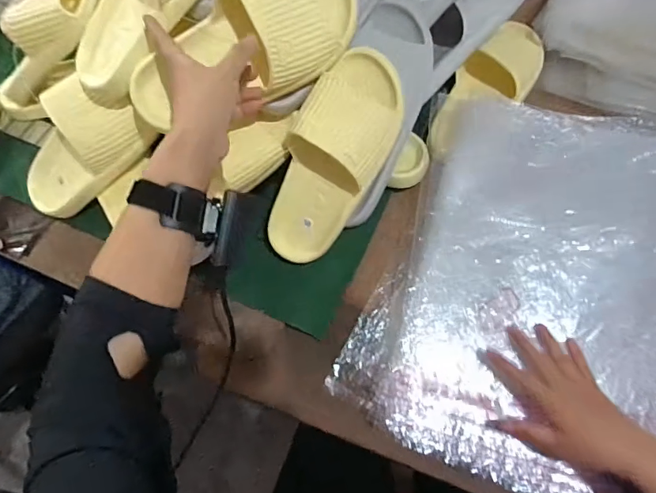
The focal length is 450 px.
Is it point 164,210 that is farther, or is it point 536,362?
point 536,362

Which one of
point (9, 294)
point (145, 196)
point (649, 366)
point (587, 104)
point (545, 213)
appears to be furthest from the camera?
point (9, 294)

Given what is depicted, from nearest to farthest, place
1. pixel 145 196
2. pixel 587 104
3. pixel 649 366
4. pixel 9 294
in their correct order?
pixel 145 196 < pixel 649 366 < pixel 587 104 < pixel 9 294

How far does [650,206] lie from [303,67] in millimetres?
425

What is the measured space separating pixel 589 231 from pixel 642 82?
0.938 feet

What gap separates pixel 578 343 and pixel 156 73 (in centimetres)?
52.8

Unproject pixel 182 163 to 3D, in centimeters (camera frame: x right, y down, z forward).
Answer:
(-11.4, -6.6, 37.8)

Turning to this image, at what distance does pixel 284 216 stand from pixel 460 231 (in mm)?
210

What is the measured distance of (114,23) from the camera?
0.505 meters

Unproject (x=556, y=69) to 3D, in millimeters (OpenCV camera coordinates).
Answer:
(326, -252, 621)

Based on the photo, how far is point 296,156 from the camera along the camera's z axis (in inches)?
20.27

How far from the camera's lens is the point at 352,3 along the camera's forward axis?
477 mm

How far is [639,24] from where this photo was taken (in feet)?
2.030

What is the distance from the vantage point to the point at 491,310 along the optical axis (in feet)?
1.616

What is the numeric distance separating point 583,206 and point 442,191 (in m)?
0.172

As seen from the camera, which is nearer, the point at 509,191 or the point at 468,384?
the point at 468,384

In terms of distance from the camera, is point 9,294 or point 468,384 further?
point 9,294

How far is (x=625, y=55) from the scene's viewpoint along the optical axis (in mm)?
633

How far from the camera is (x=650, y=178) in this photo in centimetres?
50.3

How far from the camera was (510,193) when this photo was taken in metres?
0.543

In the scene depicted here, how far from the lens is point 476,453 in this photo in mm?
461

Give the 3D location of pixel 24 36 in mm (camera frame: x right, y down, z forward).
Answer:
(-359, -250, 591)

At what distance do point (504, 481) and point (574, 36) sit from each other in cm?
63.7
